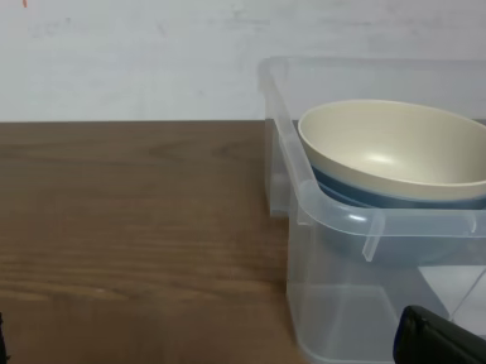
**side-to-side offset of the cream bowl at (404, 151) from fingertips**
Right: 20.7 cm

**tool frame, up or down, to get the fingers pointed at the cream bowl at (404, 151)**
Down

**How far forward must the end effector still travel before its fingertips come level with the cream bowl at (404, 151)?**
30.2 cm

